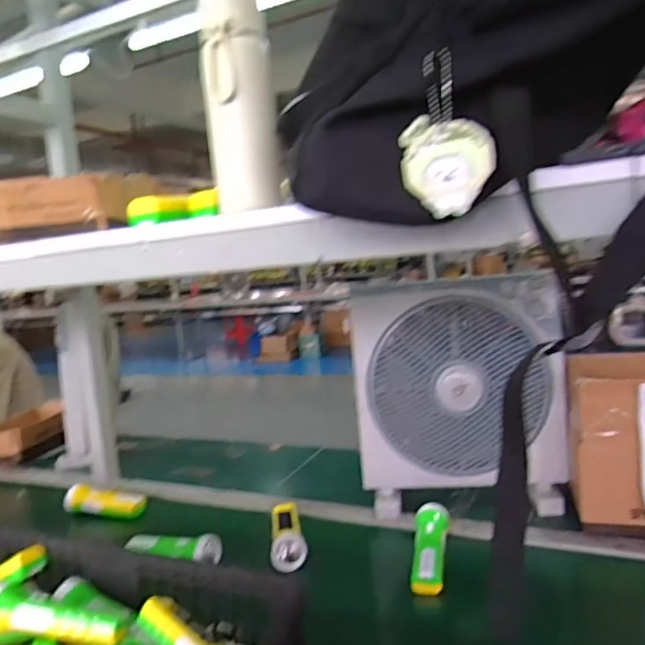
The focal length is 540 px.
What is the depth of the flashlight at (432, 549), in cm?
87.0
